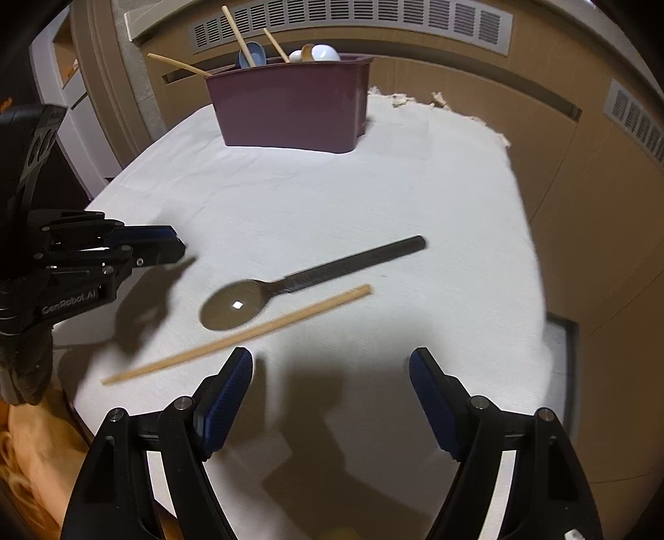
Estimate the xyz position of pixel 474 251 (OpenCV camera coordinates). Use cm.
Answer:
(11.1, -2.4, 17.4)

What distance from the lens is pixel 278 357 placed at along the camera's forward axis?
5.49 inches

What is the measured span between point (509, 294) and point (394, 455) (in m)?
0.134

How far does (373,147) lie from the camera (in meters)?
0.259

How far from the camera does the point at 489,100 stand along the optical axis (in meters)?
0.264

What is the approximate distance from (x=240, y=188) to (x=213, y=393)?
20.8cm

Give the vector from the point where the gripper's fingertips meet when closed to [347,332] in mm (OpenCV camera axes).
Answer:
(9, -8, 17)

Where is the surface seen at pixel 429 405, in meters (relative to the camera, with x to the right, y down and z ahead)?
(0.036, 0.045, 0.081)

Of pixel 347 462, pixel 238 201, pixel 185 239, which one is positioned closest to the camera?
pixel 347 462

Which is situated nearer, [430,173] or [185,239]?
[185,239]

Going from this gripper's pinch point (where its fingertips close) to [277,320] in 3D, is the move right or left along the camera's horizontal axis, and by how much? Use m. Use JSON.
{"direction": "left", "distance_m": 0.034}

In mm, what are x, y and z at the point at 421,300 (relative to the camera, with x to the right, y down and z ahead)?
(58, 11, 155)

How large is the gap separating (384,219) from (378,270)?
0.165ft

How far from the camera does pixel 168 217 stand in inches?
8.46

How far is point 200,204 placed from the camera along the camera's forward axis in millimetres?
220

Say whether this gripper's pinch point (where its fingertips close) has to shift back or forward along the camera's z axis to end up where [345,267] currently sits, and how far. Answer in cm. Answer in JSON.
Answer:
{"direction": "forward", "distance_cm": 4.0}

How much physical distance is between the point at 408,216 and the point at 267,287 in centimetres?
12.3

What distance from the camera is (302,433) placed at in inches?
4.57

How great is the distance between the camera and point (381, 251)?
6.87 inches

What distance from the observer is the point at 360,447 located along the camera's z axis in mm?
111

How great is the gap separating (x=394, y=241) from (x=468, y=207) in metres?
0.089

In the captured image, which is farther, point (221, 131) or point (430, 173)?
point (221, 131)

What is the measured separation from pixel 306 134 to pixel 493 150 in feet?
0.829

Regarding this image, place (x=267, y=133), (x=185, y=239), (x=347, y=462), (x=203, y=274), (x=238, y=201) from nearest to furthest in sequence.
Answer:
(x=347, y=462)
(x=203, y=274)
(x=185, y=239)
(x=238, y=201)
(x=267, y=133)

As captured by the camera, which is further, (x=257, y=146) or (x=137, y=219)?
(x=257, y=146)

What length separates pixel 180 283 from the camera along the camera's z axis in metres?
0.170

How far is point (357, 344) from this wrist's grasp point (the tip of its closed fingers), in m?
0.019
